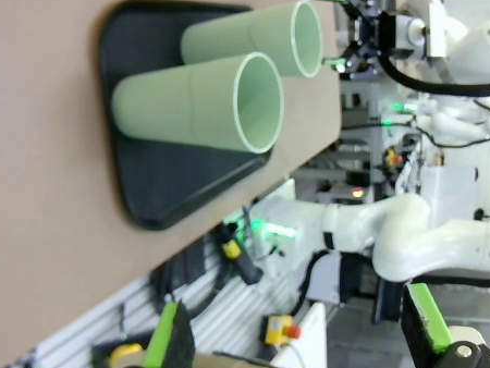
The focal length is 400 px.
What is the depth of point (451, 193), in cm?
234.3
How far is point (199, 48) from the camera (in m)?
0.456
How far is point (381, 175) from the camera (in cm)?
236.1
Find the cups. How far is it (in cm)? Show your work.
Position in the image: (198, 100)
Edges: (197, 63), (197, 145)
Span in pixels = 145 - 63 = 82 px
Physical span ≈ 7.2 cm
Depth = focal length × physical span / span in pixels = 400 × 7.2 / 82 = 35.1 cm
